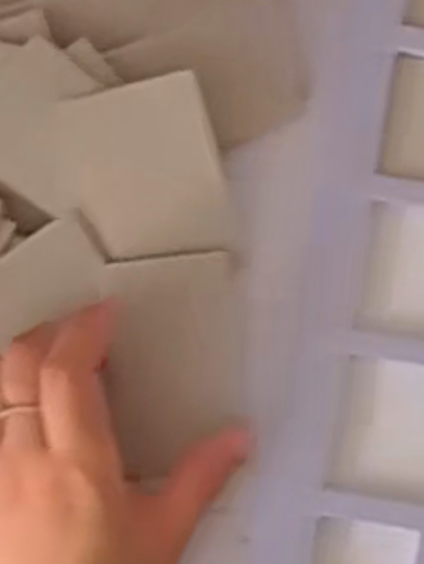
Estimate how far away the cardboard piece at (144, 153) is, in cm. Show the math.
Edges: (125, 84), (168, 254)
Physical size ≈ 7.0 cm
Size in the image = √((168 − 125)² + (254 − 84)²) = 175 px
Focal length ≈ 1110 px
Distance = focal length × physical size ÷ size in the image = 1110 × 7.0 ÷ 175 = 44.4 cm
